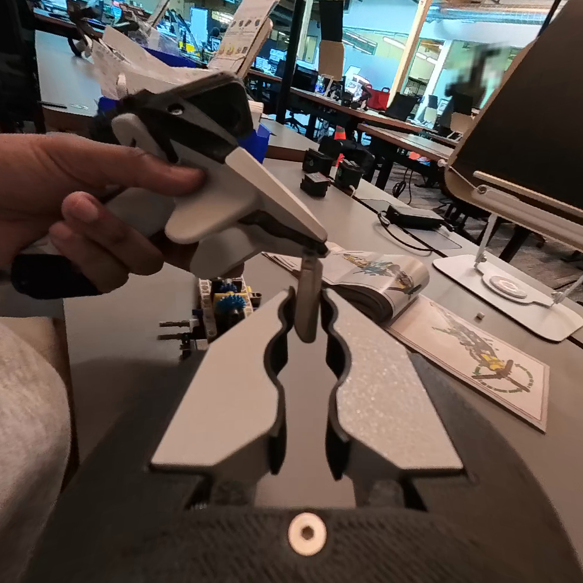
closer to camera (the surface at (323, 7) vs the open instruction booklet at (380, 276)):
the open instruction booklet at (380, 276)
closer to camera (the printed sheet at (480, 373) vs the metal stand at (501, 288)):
the printed sheet
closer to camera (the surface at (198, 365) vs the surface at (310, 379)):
the surface at (198, 365)
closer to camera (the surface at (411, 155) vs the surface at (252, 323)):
the surface at (252, 323)
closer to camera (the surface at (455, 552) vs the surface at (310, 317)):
the surface at (455, 552)
